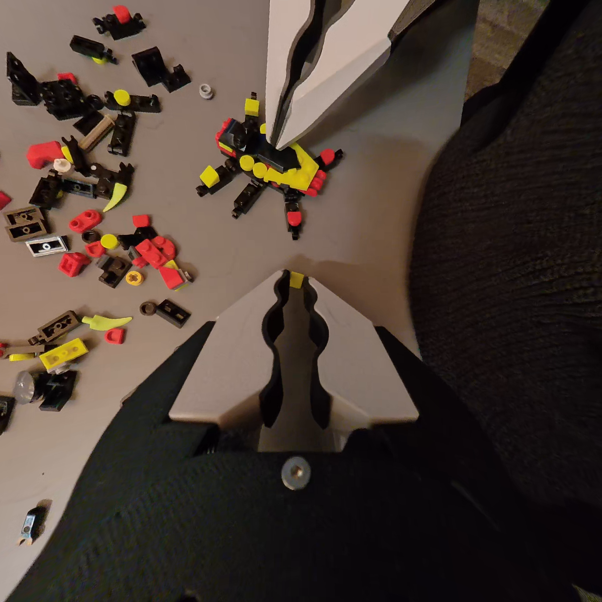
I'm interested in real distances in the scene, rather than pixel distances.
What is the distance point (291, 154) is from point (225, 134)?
37mm

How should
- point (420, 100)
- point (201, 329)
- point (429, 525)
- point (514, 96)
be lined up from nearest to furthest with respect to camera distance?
point (429, 525) < point (201, 329) < point (514, 96) < point (420, 100)

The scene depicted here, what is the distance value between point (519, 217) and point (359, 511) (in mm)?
160

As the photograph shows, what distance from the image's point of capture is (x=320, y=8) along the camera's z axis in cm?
10.9

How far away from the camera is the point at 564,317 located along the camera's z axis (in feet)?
0.382

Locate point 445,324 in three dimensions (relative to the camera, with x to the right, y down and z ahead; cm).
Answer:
(8.6, 1.4, 15.1)

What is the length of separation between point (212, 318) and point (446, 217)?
0.485 ft

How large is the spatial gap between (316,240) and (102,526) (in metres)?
0.149

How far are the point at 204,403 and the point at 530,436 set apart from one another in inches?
6.86

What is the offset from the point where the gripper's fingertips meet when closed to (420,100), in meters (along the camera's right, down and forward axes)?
(0.090, -0.138, 0.038)

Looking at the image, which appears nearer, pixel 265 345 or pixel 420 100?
pixel 265 345

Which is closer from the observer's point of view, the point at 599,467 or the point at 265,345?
the point at 265,345

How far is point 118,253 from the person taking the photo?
140mm

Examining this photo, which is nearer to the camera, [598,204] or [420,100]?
[598,204]

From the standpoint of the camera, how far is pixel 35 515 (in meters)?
0.115

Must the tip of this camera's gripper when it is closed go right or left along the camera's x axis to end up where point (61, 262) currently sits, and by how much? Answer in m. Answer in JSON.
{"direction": "left", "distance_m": 0.123}

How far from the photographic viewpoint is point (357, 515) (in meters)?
0.045

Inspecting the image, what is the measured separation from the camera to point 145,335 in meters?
0.137

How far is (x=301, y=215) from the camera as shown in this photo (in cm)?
16.3

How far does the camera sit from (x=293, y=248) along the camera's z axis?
0.159 metres

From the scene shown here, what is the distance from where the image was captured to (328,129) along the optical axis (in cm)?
17.4

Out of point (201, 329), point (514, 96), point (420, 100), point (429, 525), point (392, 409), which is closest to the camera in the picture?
point (429, 525)

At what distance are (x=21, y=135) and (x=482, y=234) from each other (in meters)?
0.261

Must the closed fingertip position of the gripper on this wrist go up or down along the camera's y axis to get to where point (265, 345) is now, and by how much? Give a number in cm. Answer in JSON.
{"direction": "down", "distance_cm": 2.9}

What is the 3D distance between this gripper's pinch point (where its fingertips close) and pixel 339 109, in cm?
12.6

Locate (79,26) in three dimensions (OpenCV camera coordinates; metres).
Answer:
(-0.134, -0.167, 0.154)

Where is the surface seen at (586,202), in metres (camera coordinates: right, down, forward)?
(0.128, -0.044, 0.114)
